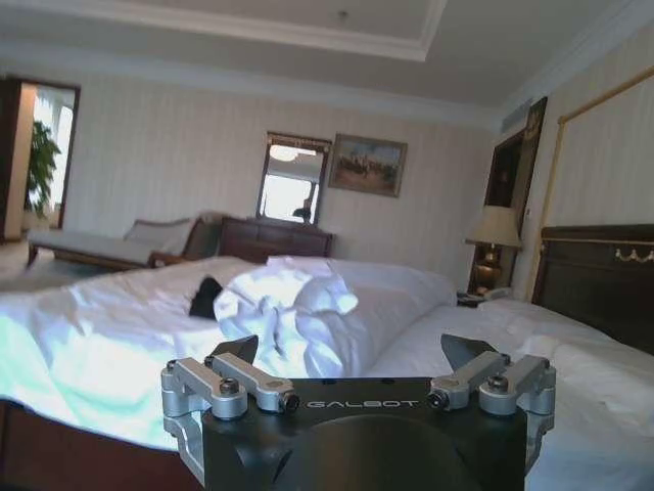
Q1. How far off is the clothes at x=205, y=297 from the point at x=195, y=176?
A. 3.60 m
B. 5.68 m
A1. A

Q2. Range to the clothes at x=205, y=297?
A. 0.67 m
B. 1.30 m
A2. B

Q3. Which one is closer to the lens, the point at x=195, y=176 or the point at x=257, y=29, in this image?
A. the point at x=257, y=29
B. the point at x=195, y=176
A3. A

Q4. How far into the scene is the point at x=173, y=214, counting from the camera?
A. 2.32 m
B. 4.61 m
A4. B

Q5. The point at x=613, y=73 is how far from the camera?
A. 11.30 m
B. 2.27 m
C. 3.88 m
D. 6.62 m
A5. B

